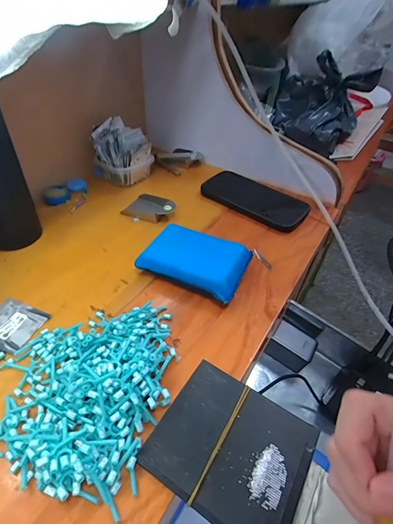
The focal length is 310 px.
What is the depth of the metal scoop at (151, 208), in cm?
44.6
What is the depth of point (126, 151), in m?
0.46
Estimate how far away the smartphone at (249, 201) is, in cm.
47.3
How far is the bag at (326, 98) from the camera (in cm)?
63.3
